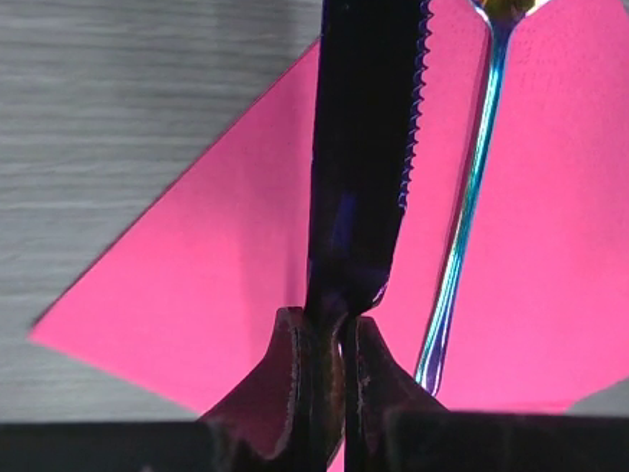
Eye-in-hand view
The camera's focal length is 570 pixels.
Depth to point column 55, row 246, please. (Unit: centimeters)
17.4 centimeters.
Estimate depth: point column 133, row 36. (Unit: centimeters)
14.0 centimeters.
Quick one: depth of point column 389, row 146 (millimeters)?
114 millimeters.
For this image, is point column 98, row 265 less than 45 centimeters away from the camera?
Yes.
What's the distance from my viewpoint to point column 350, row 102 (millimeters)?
109 millimeters.
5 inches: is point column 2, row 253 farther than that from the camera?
Yes.
